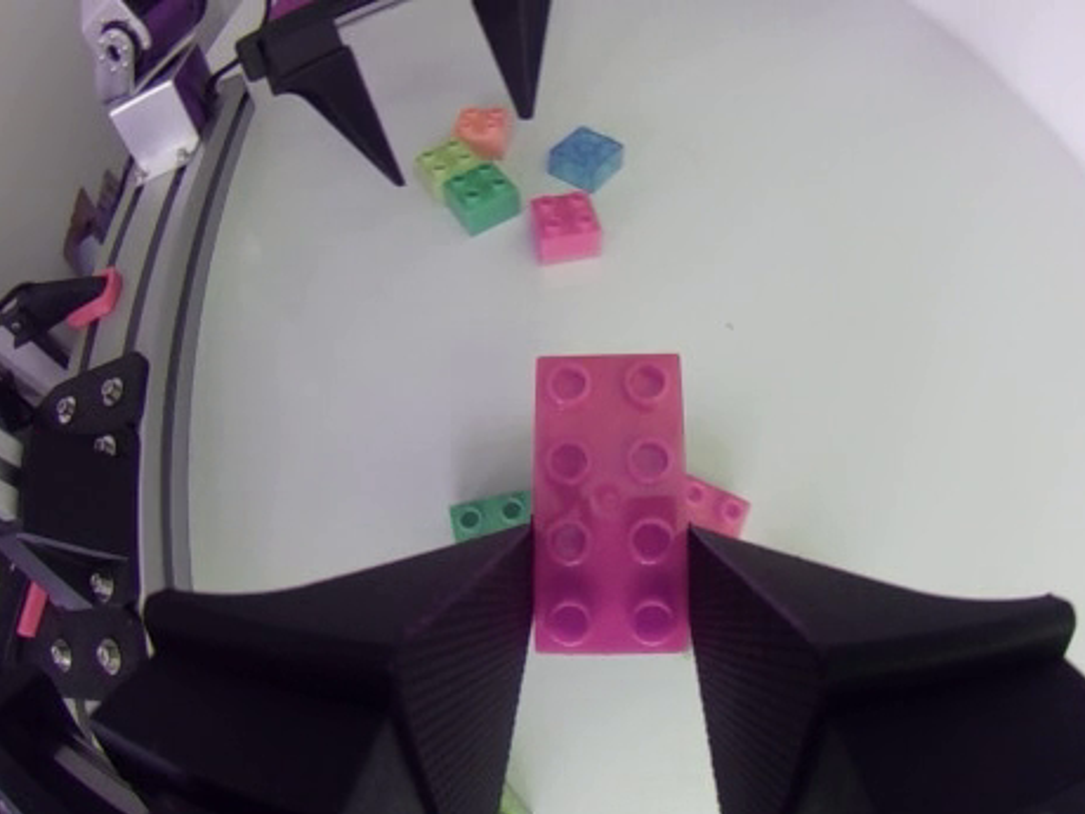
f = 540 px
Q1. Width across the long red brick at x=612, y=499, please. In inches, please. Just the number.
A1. 1.2

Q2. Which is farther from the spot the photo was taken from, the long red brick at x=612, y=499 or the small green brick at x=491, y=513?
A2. small green brick

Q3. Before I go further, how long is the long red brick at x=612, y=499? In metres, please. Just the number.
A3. 0.061

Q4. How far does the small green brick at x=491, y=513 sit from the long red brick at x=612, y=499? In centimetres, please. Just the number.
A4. 10.0

